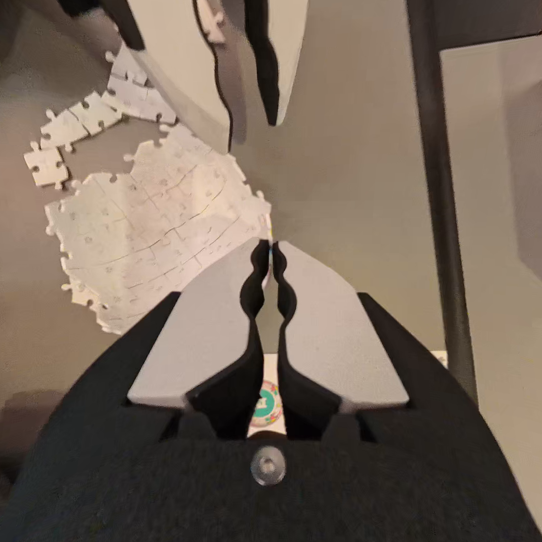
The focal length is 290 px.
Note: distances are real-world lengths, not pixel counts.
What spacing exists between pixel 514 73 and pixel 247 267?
0.30m

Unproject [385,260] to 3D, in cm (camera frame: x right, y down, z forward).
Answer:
(10.1, -1.0, 25.0)

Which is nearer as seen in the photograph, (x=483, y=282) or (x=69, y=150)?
(x=69, y=150)

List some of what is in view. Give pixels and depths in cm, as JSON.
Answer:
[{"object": "dark bar", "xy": [437, 185], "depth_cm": 24.5}, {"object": "curved puzzle shell", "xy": [152, 232], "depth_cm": 22.4}]

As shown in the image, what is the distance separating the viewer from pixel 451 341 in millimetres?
258

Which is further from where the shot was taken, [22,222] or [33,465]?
[22,222]

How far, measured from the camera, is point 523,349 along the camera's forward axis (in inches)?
10.24

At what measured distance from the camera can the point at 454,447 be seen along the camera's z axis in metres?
0.06

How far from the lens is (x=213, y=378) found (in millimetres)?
68

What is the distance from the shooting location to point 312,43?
232 mm

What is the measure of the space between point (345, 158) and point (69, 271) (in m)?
0.22

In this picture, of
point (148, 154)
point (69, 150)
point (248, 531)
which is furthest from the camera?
point (69, 150)

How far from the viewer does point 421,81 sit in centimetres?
23.7

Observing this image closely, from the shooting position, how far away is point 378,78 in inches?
9.29

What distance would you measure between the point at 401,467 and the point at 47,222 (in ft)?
0.96

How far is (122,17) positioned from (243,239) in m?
0.14

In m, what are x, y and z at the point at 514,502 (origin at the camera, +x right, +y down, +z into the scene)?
(0.041, 0.039, 0.049)

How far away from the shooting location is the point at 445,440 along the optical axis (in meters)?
0.06
